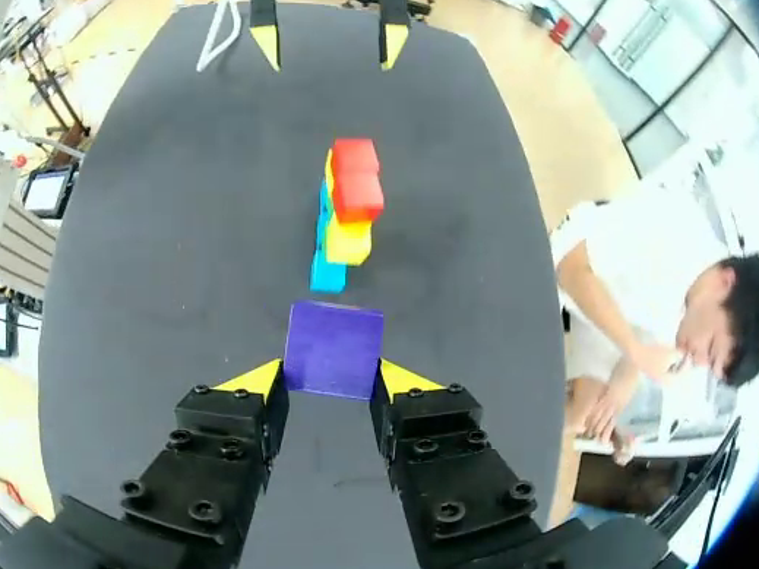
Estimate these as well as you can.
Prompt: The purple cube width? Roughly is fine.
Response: about 3 centimeters

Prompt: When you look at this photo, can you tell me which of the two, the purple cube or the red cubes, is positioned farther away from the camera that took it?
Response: the red cubes

